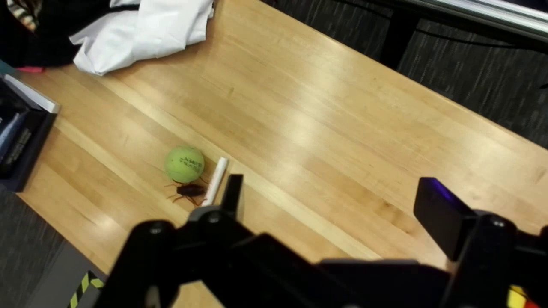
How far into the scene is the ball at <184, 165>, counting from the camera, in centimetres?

50.6 centimetres

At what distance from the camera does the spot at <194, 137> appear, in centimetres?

57.2 centimetres

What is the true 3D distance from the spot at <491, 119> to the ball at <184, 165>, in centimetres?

134.9 centimetres

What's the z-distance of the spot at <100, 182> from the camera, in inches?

24.4 inches

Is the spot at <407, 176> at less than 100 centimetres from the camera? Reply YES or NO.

YES

